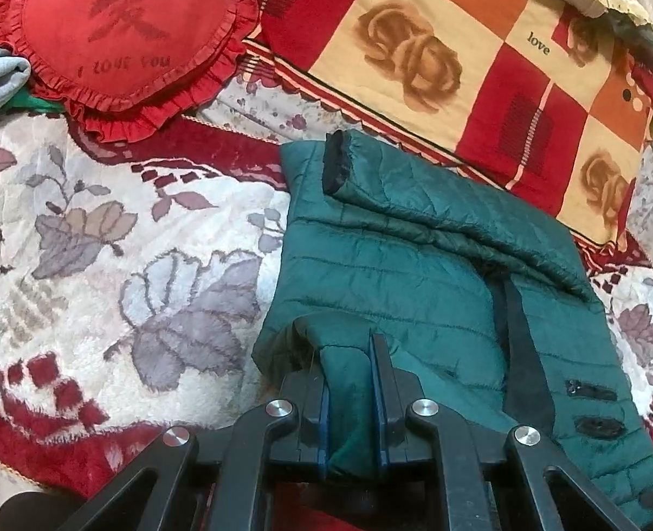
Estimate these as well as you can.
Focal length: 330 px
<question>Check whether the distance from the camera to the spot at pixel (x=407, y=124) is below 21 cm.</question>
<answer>No</answer>
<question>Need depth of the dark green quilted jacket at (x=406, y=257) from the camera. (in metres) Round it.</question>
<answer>About 0.32 m</answer>
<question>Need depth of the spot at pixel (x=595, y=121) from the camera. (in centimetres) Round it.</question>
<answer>About 51 cm</answer>
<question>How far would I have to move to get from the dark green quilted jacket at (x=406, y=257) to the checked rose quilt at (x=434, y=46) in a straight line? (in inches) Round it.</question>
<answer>About 16 in</answer>
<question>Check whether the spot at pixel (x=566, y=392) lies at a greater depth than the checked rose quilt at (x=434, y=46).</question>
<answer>No</answer>
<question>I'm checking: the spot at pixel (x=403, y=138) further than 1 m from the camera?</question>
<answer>No</answer>
